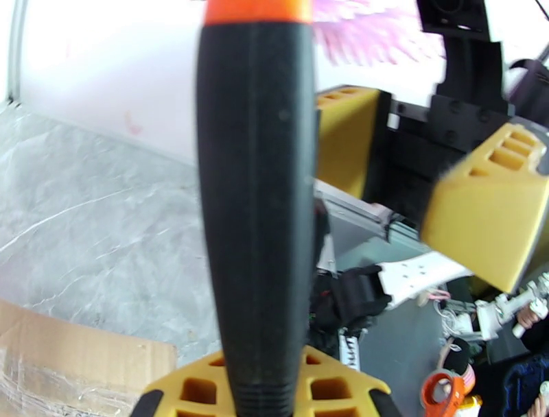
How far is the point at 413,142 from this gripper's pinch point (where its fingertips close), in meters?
0.121

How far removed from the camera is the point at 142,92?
478 millimetres

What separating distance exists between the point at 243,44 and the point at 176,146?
590mm

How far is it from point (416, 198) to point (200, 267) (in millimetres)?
353

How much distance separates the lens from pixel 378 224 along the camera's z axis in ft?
2.406

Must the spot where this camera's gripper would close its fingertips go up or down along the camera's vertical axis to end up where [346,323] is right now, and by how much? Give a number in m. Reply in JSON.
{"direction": "down", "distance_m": 0.103}

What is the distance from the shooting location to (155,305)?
358mm

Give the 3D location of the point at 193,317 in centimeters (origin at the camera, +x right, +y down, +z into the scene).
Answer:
(-10.4, 14.3, 37.5)

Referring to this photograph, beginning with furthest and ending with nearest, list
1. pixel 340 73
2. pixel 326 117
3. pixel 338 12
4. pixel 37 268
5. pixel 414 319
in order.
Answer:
pixel 414 319 → pixel 340 73 → pixel 338 12 → pixel 37 268 → pixel 326 117

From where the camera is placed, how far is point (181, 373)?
69 mm

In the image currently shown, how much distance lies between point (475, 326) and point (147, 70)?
3.788ft

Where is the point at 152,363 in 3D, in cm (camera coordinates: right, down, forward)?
(-8.6, 11.0, 18.0)

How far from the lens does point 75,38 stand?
364 mm

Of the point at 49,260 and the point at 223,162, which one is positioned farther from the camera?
the point at 49,260

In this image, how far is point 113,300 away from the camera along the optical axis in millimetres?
331

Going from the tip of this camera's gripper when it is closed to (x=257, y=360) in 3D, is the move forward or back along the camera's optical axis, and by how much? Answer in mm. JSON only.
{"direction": "back", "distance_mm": 44}

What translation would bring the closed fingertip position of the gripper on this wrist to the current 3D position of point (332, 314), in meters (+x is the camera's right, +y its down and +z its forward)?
(0.098, 0.105, 0.331)

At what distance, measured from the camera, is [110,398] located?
0.478ft

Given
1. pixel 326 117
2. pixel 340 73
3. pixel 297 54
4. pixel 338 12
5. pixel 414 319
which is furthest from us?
pixel 414 319

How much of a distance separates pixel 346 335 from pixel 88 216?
46.7cm

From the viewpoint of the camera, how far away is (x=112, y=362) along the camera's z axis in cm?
16.4

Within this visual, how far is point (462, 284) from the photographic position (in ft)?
2.504

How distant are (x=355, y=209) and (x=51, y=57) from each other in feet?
2.647

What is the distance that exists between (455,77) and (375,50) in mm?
391

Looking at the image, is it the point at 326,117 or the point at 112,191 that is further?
the point at 112,191

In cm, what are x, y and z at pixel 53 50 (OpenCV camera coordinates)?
(-43.0, -33.1, 36.8)

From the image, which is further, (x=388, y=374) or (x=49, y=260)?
(x=388, y=374)
